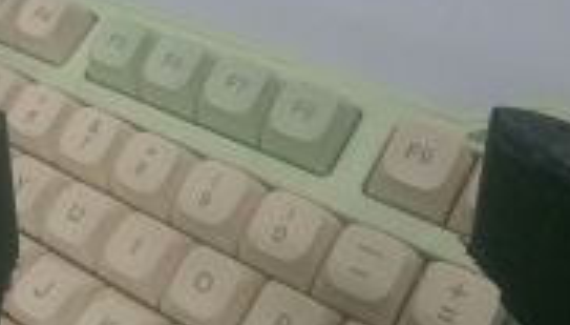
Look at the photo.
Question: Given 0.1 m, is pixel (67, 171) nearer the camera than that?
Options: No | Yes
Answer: No

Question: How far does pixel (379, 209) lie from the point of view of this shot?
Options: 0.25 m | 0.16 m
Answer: 0.16 m

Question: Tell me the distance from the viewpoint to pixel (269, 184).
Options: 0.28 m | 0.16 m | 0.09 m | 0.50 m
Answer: 0.16 m

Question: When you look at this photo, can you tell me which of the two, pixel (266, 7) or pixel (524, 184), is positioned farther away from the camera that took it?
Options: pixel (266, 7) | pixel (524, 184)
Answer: pixel (266, 7)

